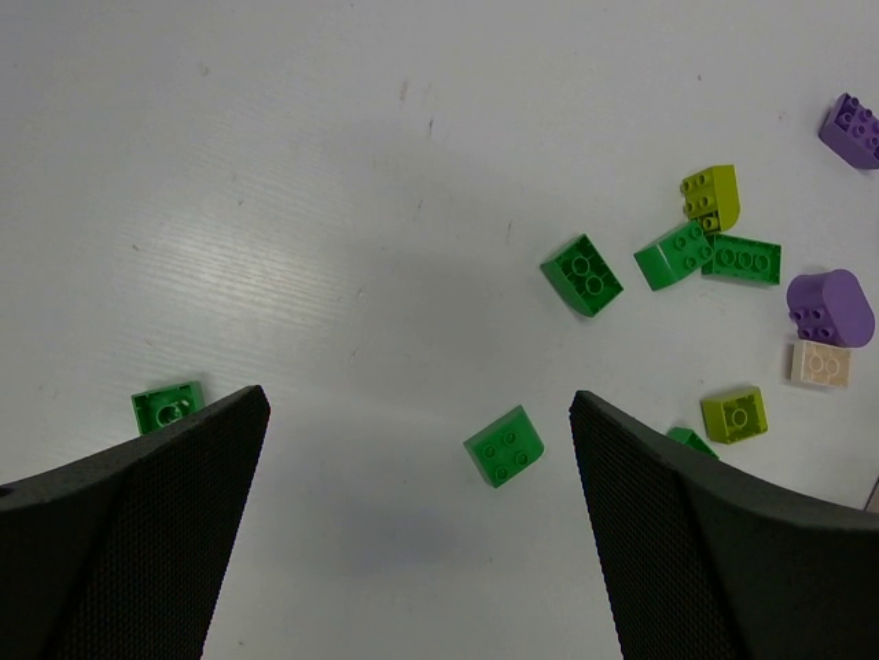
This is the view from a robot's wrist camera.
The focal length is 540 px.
**If you push the purple rounded brick at x=828, y=305 sideways from its left side, as seen from the camera, does it move toward the gripper or away from the gripper? Answer in JSON.**
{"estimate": "away from the gripper"}

**With 12 o'clock as straight ahead, which is closer to the direction of the purple rounded brick at x=828, y=305 for a viewer in front of the camera looking back at it: 9 o'clock or 3 o'clock? Answer in JSON.**
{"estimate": "9 o'clock"}

